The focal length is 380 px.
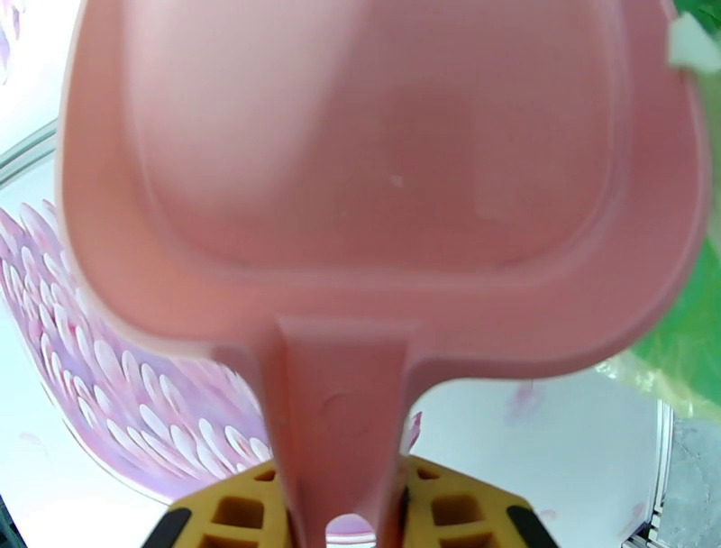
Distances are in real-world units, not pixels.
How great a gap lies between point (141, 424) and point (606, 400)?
506 mm

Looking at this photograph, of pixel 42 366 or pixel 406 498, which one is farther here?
pixel 42 366

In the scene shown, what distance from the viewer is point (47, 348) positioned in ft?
1.000

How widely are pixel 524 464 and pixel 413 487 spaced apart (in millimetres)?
351

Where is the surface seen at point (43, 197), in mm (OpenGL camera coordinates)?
(-362, 98, -317)

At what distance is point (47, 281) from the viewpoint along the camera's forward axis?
311mm

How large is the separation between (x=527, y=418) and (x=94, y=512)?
50.1 cm

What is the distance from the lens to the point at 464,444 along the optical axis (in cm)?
33.8

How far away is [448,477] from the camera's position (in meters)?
0.075

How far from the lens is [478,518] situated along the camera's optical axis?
2.58 inches

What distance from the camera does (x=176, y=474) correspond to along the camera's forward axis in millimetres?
311

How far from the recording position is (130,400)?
0.313 m

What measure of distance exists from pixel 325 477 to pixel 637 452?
1.642 feet

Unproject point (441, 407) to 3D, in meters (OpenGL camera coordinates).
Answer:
(0.084, -0.119, -0.340)

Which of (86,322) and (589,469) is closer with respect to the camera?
(86,322)

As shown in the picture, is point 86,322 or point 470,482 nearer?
point 470,482

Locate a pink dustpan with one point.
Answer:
(387,180)

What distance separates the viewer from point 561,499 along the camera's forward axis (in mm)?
337
